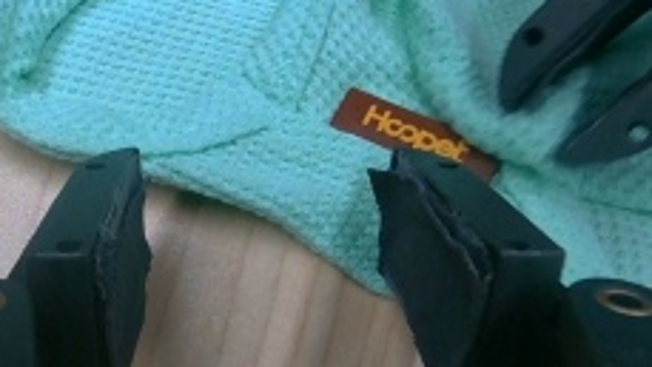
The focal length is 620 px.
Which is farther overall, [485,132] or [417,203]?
[485,132]

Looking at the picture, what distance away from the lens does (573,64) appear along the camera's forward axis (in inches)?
4.08

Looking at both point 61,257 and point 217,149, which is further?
point 217,149

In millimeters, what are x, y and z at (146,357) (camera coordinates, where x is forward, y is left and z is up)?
(97, 29, -29)

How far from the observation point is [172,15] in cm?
12.3

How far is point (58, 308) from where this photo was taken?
0.210ft

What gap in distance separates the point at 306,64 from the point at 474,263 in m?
0.061

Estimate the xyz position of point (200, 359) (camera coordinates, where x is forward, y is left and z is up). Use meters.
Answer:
(0.098, 0.021, -0.029)

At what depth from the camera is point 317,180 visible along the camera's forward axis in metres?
0.104

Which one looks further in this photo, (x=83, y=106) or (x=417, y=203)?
(x=83, y=106)

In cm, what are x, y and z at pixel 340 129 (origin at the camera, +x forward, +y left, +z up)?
(11.0, -0.2, 0.9)

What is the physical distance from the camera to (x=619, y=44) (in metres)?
0.125

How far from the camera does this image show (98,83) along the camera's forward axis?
0.367 ft

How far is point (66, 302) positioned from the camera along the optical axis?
0.210 ft

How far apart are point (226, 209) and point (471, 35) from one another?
0.059 meters

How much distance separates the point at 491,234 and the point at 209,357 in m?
0.052

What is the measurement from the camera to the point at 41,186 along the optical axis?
10.8 cm

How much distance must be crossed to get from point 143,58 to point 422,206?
6.6 cm

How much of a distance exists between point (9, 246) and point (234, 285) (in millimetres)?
41

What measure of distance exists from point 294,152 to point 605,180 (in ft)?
0.167

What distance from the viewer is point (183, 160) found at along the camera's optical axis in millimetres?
102
